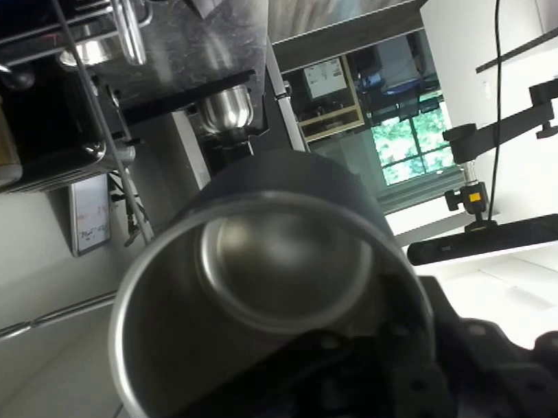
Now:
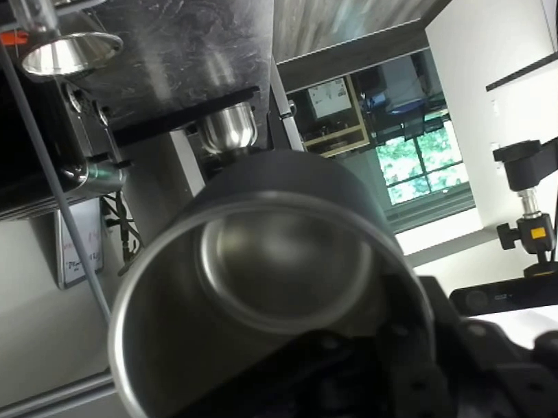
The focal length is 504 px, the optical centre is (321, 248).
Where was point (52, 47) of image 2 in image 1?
[84, 44]
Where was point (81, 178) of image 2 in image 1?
[99, 154]
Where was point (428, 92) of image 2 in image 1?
[423, 72]
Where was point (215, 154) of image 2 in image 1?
[214, 133]
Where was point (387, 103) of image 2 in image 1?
[382, 83]
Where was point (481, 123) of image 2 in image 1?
[473, 105]
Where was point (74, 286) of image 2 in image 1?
[86, 254]
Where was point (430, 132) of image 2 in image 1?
[426, 113]
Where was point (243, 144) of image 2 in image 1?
[240, 124]
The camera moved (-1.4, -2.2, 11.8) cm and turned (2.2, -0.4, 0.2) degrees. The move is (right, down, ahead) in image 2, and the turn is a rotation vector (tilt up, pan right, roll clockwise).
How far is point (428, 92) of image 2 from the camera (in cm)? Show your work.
In image 1: (423, 72)
Lens distortion: small
Corrected for the turn = (423, 72) rotated by (-2.2, 0.4, -0.2) degrees = (425, 93)
Shift in x = 425 − 428 = -3 px, too small to triangulate
Estimated depth ≈ 478.8 cm
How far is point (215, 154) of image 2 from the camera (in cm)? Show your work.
In image 1: (214, 133)
Lens distortion: small
Corrected for the turn = (214, 133) rotated by (-2.2, 0.4, -0.2) degrees = (218, 154)
Shift in x = 218 − 215 = 3 px, too small to triangulate
Estimated depth ≈ 148.9 cm
